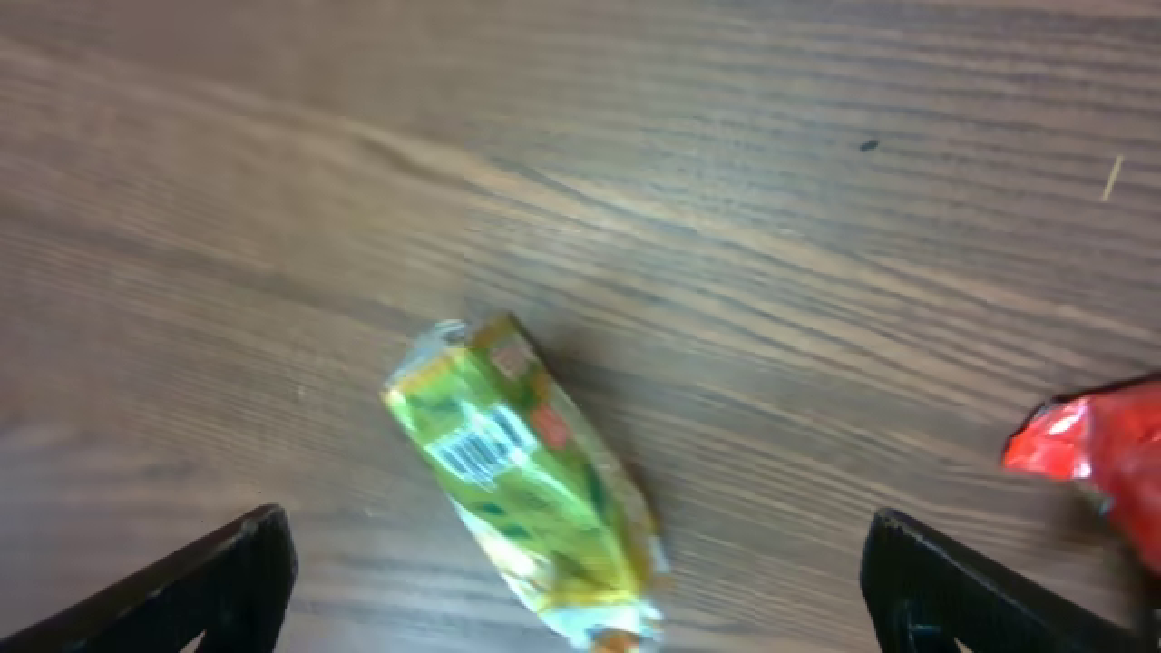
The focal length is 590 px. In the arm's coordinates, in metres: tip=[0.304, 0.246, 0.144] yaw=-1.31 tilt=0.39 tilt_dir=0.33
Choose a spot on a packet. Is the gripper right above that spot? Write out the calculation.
Packet: pixel (526, 476)
Going straight down, the gripper lands at: (588, 391)
Offset right in the picture ≈ -0.020 m
Offset up in the picture ≈ -0.020 m
Picture right, in the arm's axes = (cos(yaw), sin(yaw)) = (cos(-1.31), sin(-1.31)) = (0.258, -0.966)
Picture up, in the arm's axes = (-sin(yaw), cos(yaw)) = (0.966, 0.258)
Move = offset right * picture right + offset up * picture up = -0.020 * (0.258, -0.966) + (-0.020) * (0.966, 0.258) = (-0.024, 0.014) m
Target = tip + move = (0.304, 0.246) + (-0.024, 0.014) = (0.280, 0.260) m
Length of the move = sqrt((-0.024)^2 + 0.014^2) = 0.028 m
Lined up (within 0.02 m)? 0.028 >= 0.02, so no
